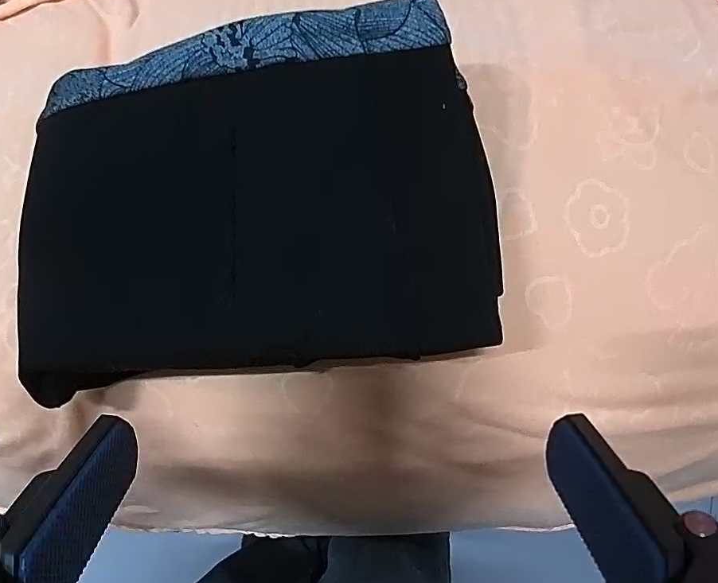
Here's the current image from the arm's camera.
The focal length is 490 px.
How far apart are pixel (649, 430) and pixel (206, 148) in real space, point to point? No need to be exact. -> About 0.32 m.
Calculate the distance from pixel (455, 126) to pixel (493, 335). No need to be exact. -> About 0.10 m.
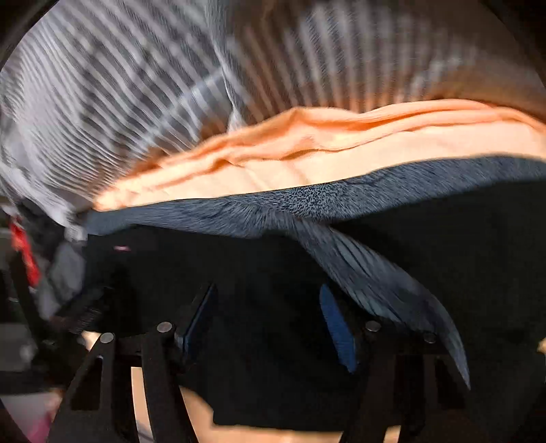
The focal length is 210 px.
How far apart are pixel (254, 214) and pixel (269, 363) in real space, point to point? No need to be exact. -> About 0.13 m.
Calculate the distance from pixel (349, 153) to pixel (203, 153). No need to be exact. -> About 0.13 m.
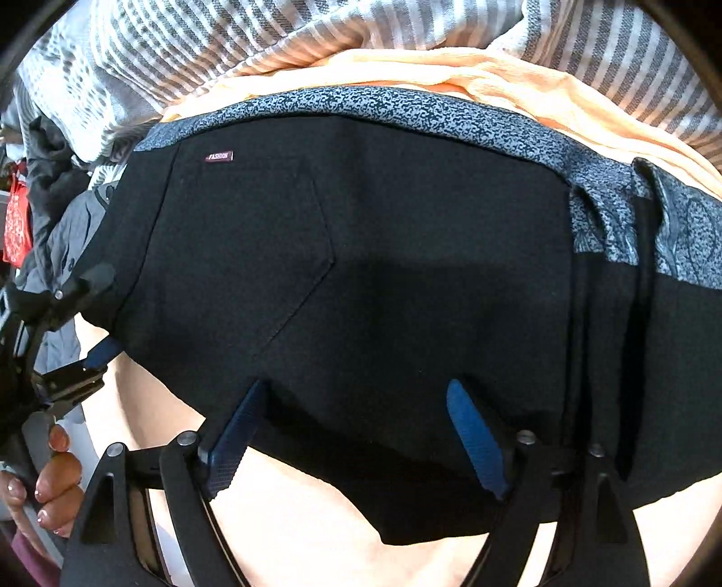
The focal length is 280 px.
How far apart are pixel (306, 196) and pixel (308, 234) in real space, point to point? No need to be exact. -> About 0.02 m.
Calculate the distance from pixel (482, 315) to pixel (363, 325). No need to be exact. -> About 0.05 m.
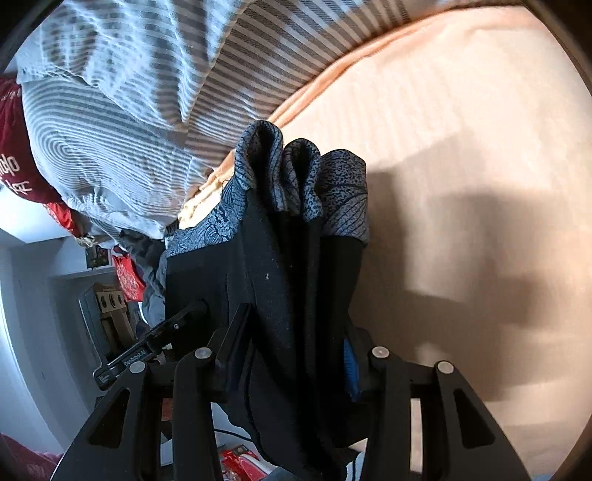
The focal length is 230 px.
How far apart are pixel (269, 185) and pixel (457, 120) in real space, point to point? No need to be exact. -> About 0.16 m.
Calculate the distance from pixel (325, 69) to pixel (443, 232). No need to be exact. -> About 0.23 m.
